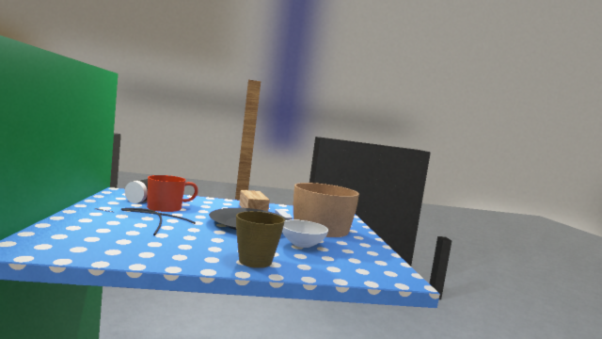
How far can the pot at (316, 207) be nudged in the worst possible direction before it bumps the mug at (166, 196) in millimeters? 273
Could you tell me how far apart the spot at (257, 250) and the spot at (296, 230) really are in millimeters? 227
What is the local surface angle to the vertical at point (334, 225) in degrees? 9
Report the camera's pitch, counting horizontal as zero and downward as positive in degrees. 7
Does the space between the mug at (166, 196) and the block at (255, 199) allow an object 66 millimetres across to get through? yes
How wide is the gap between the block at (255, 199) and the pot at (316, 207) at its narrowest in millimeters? 82
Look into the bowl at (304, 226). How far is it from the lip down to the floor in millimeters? 40
